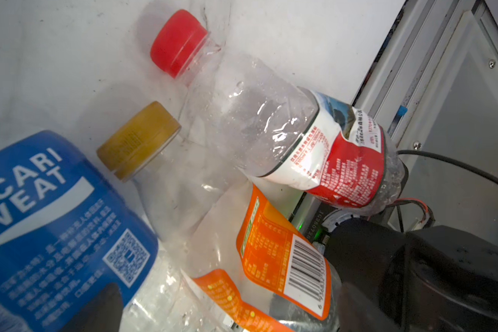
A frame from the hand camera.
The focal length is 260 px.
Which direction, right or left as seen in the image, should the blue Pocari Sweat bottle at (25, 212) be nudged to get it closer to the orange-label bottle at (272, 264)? right
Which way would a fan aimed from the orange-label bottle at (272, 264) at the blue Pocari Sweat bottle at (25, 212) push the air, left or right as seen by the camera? left
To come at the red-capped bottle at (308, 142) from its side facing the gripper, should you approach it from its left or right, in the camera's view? left
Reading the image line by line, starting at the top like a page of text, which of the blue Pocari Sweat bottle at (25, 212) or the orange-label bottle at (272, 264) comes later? the orange-label bottle
